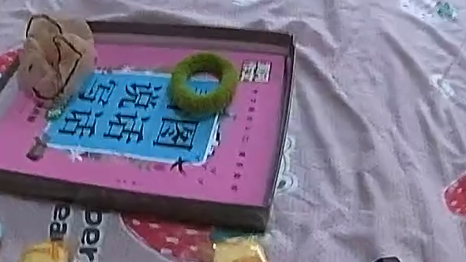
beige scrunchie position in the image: column 56, row 52
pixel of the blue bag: blue bag not found
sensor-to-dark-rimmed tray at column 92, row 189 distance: 40 centimetres
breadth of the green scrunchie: 7 centimetres
